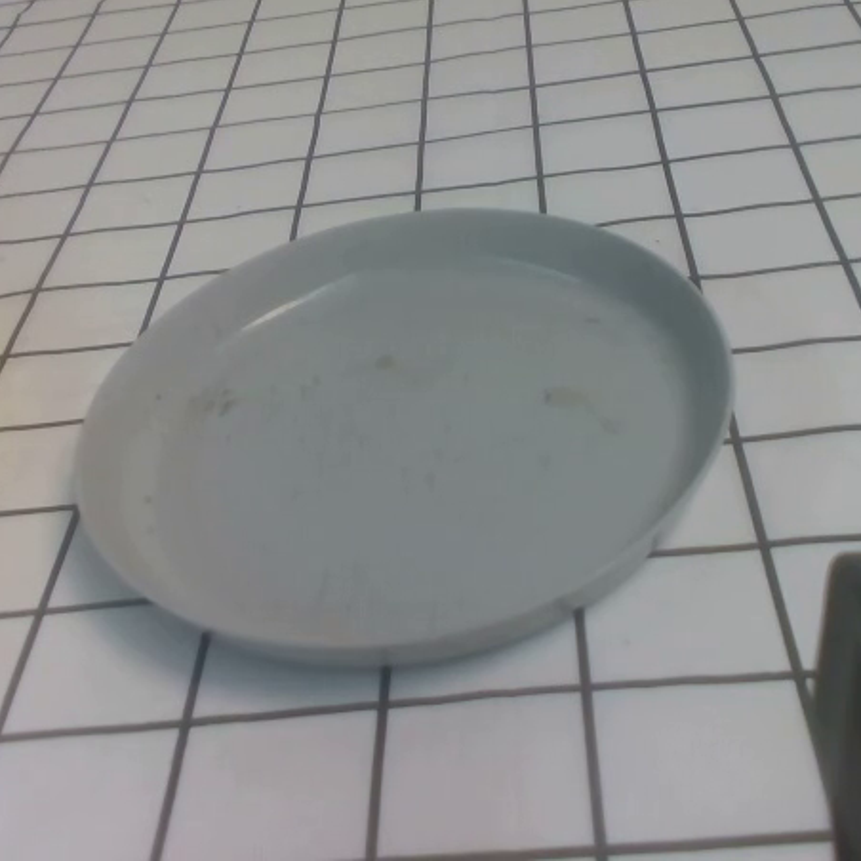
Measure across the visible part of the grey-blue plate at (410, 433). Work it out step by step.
Real size: about 18.2 cm
Edges: (82, 438), (720, 438)
Size in the image = 720 - 82 = 638 px
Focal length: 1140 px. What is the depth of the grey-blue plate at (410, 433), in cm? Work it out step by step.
Distance from the camera = focal length * real size / size in the image = 1140 * 18.2 / 638 = 32.5 cm
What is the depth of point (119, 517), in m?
0.320
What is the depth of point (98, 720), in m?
0.278
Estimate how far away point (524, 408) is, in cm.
34.2
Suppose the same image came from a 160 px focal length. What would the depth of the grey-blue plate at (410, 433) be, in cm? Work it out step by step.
Distance from the camera = focal length * real size / size in the image = 160 * 18.2 / 638 = 4.6 cm
